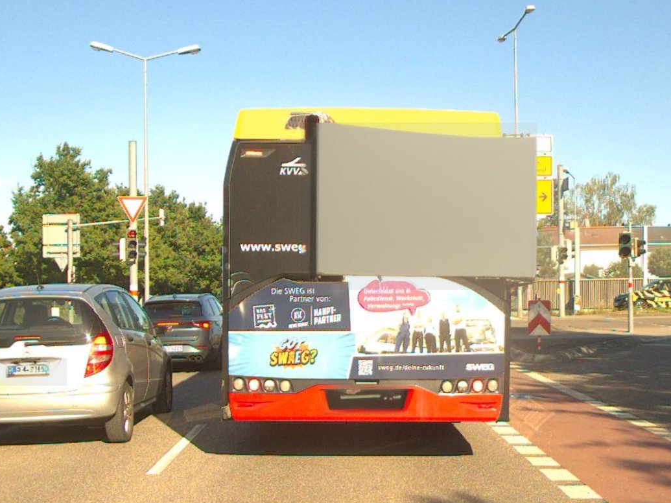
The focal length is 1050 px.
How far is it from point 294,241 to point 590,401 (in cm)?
704

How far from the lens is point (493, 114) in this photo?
9235mm

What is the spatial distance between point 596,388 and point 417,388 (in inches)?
323

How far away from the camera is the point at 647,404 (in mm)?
14269

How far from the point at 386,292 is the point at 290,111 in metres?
1.73

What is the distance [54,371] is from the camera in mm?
10391

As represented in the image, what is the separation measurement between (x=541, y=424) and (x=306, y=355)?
4.00 meters

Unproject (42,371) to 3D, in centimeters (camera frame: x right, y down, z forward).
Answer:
(-290, 113, 1044)

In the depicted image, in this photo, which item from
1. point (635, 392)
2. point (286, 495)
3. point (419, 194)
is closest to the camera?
point (286, 495)

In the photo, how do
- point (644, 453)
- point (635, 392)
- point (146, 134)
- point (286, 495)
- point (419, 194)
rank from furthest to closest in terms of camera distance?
point (146, 134) → point (635, 392) → point (644, 453) → point (419, 194) → point (286, 495)

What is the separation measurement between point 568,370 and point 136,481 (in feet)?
41.5

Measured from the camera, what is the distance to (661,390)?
1610cm

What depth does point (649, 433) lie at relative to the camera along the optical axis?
1131 cm

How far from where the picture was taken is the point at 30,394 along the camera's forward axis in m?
10.3

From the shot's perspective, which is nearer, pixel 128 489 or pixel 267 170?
pixel 128 489

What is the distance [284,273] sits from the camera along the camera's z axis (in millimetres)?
9155

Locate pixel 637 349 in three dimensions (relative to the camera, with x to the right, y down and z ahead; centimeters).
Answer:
(742, 230, 2538)

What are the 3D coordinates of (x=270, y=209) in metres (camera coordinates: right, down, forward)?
(-0.56, -0.34, 9.06)

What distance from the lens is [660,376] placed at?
1851 cm

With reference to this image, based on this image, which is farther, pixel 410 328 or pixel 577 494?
pixel 410 328

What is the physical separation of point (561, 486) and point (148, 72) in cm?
2710

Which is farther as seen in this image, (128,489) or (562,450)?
(562,450)

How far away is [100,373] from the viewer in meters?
10.4
